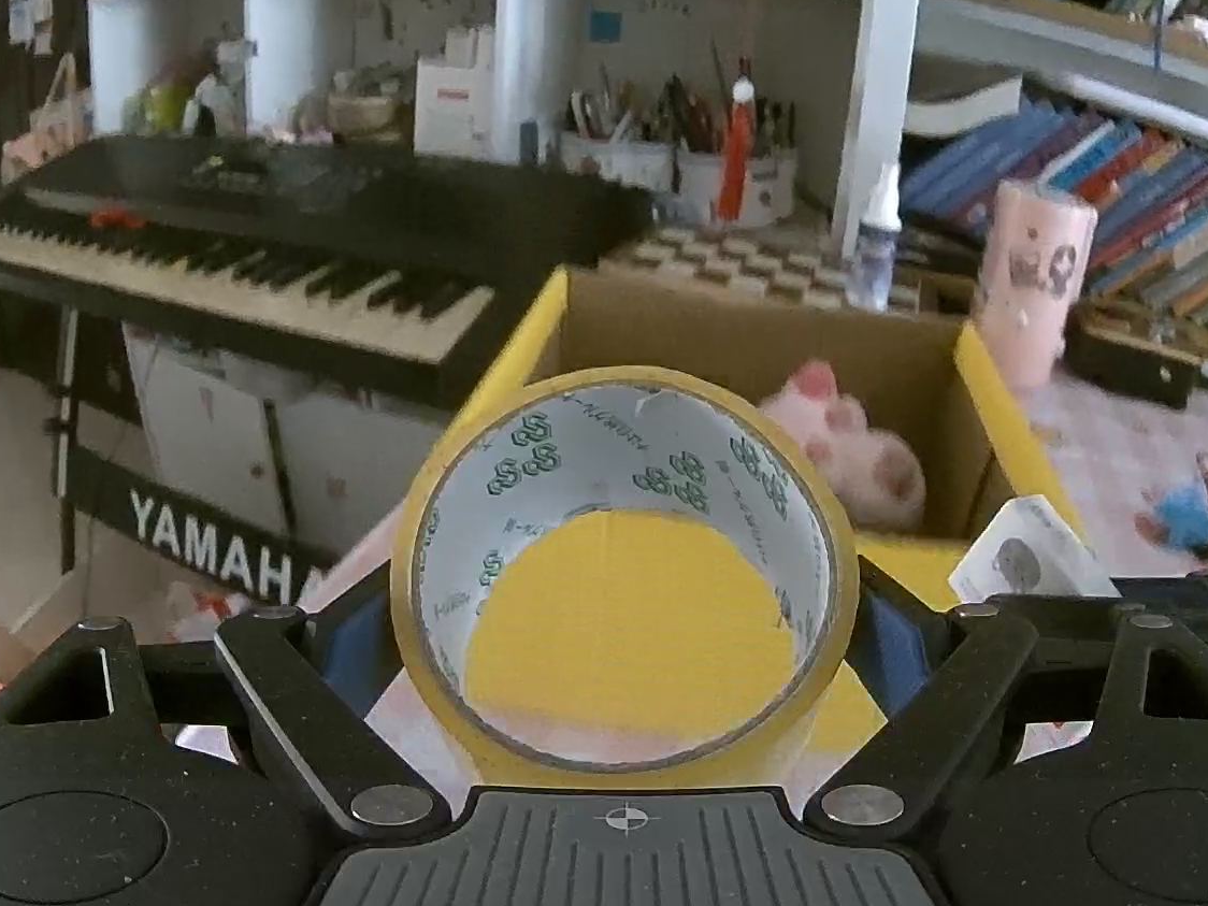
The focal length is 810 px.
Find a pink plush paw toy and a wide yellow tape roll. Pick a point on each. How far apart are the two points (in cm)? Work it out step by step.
Pink plush paw toy: at (868, 466), depth ≈ 39.2 cm
Wide yellow tape roll: at (612, 437), depth ≈ 16.1 cm
Offset in the image plane ≈ 12.8 cm
Depth offset = 39.2 − 16.1 = 23.1 cm
Total distance = √(offset in the image plane² + depth offset²) = √(12.8² + 23.1²) = 26.4 cm
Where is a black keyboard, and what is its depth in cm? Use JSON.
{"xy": [360, 268], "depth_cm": 70.1}
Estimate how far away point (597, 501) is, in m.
0.169
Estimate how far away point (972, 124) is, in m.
0.686
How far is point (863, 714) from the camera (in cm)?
28.3
